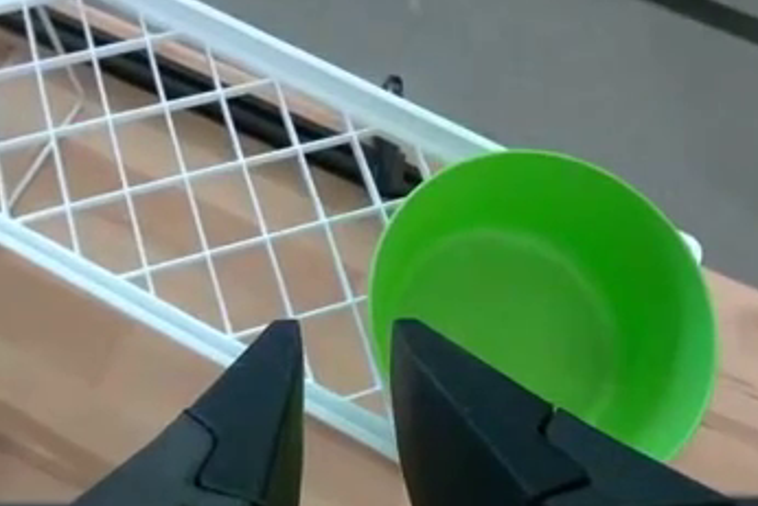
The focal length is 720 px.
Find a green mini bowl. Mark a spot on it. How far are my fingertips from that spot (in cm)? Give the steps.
Where the fingertips would meet: pixel (366, 360), depth: about 10.9 cm
Green mini bowl: pixel (533, 259), depth: about 28.0 cm
Forward = object depth - fingertip depth = 28.0 - 10.9 = 17.1 cm
Right of the fingertips: about 8.2 cm
Down from the fingertips: about -1.0 cm
Distance = sqrt(forward^2 + right^2 + down^2) = sqrt(17.1^2 + 8.2^2 + (-1.0)^2) = 19.0 cm
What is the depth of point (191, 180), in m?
0.46
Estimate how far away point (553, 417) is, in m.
0.07
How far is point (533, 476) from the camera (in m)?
0.06
